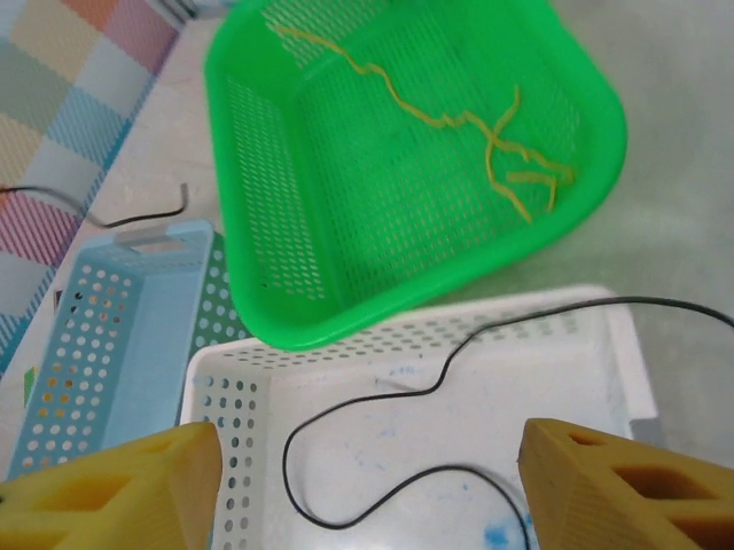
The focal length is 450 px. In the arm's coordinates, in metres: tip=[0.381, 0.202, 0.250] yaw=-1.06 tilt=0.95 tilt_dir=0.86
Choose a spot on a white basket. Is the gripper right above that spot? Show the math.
White basket: pixel (571, 367)
Where the gripper would land: (528, 460)
Error right in the picture ≈ 0.035 m
Error up in the picture ≈ 0.056 m
Picture right, in the arm's axes = (cos(yaw), sin(yaw)) = (cos(-1.06), sin(-1.06)) = (0.489, -0.872)
Picture up, in the arm's axes = (-sin(yaw), cos(yaw)) = (0.872, 0.489)
Move = error right × picture right + error up × picture up = 0.035 × (0.489, -0.872) + 0.056 × (0.872, 0.489) = (0.066, -0.003) m
Goal = tip + move = (0.381, 0.202) + (0.066, -0.003) = (0.447, 0.199) m
Length of the move = √(0.066² + (-0.003)²) = 0.066 m
Lined up (within 0.02 m)? 0.066 ≥ 0.02, so no
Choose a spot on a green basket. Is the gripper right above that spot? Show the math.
Green basket: pixel (362, 211)
Where the gripper would land: (528, 460)
Error right in the picture ≈ -0.112 m
Error up in the picture ≈ 0.213 m
Picture right, in the arm's axes = (cos(yaw), sin(yaw)) = (cos(-1.06), sin(-1.06)) = (0.489, -0.872)
Picture up, in the arm's axes = (-sin(yaw), cos(yaw)) = (0.872, 0.489)
Move = error right × picture right + error up × picture up = -0.112 × (0.489, -0.872) + 0.213 × (0.872, 0.489) = (0.131, 0.202) m
Goal = tip + move = (0.381, 0.202) + (0.131, 0.202) = (0.512, 0.404) m
Length of the move = √(0.131² + 0.202²) = 0.241 m
Lined up (within 0.02 m)? 0.241 ≥ 0.02, so no
